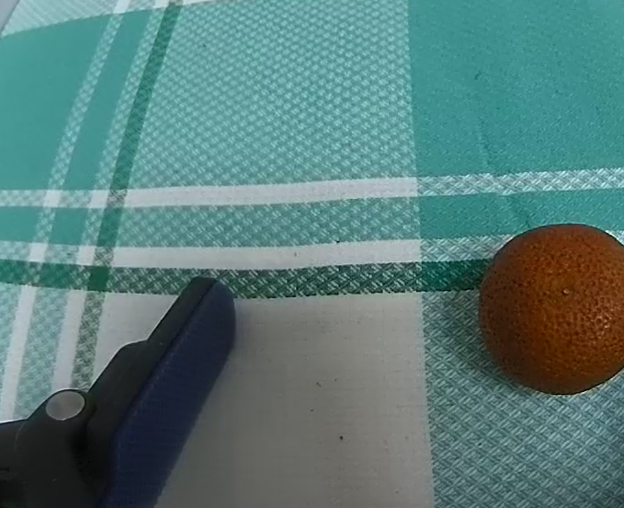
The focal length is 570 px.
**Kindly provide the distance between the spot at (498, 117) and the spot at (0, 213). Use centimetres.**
14.4 centimetres

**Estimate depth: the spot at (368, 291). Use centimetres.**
12.0 centimetres

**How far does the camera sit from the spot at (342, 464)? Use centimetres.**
10.7 centimetres

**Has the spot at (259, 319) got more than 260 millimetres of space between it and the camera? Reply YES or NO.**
NO

